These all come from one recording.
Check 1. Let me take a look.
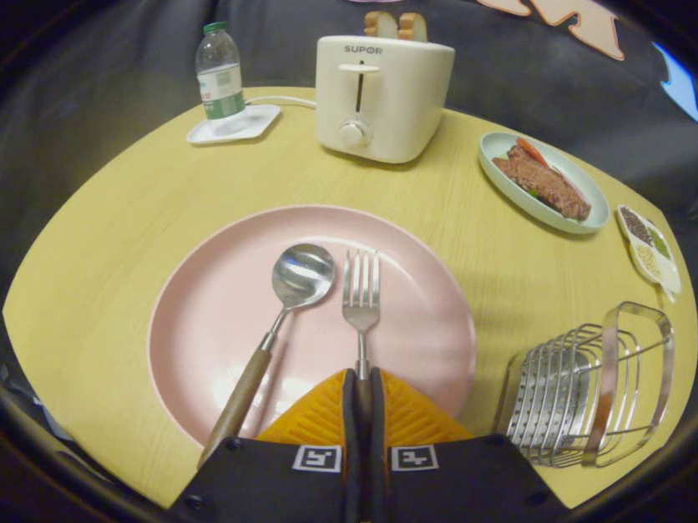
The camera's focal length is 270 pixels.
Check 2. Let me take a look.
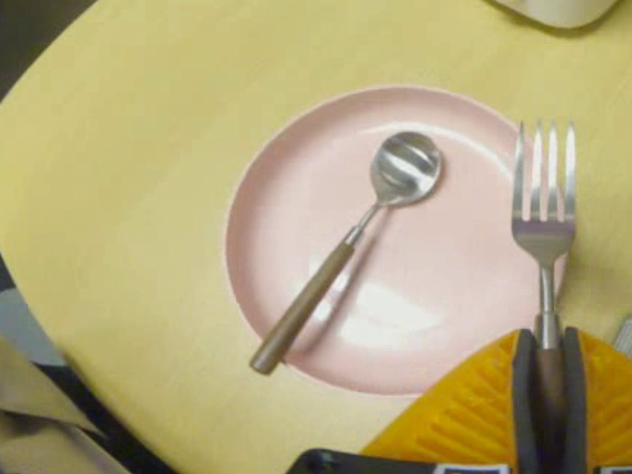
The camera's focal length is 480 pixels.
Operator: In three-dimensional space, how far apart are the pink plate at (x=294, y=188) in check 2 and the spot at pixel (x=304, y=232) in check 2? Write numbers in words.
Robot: thirty-five millimetres
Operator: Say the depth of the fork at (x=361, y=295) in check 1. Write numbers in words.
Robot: one hundred eighty-four millimetres
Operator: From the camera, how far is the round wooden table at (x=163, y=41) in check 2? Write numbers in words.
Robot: four hundred thirty-nine millimetres
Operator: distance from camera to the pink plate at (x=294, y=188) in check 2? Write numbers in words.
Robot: three hundred twenty-six millimetres
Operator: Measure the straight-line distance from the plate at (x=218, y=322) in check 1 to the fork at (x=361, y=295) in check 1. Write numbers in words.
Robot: one hundred three millimetres
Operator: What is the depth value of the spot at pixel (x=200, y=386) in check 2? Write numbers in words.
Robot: three hundred thirty-one millimetres
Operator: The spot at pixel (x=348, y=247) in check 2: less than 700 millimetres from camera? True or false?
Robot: true
